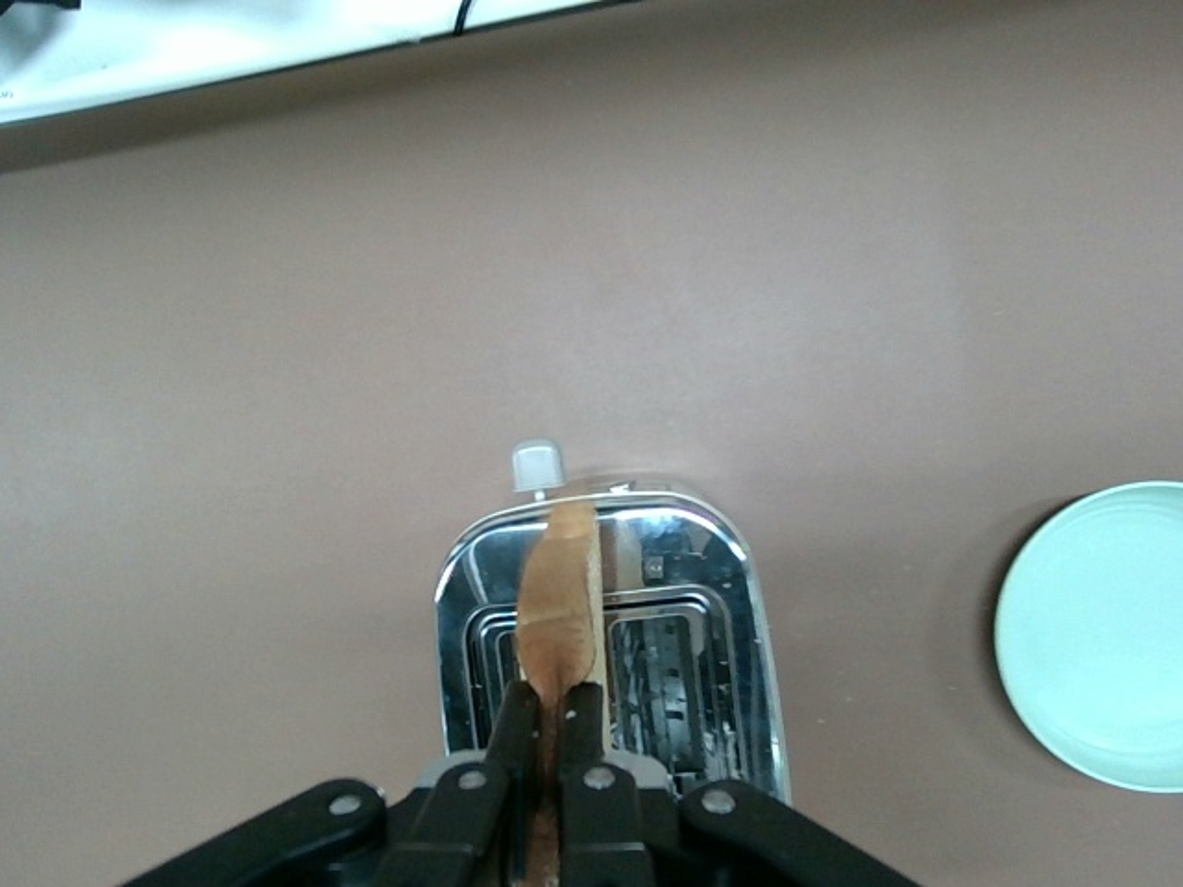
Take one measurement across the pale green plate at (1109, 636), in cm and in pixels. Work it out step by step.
True size ≈ 18.1 cm
Edge pixels: (1087, 496), (1087, 775)
Size in pixels = 775 - 496 = 279 px
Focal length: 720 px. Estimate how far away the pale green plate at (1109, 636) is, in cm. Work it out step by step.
Distance from the camera = focal length · true size / size in pixels = 720 · 18.1 / 279 = 46.7 cm
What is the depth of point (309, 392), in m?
0.521
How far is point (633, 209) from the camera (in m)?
0.502
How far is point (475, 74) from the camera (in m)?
0.510
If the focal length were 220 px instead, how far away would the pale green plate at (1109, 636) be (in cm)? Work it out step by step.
Distance from the camera = focal length · true size / size in pixels = 220 · 18.1 / 279 = 14.3 cm
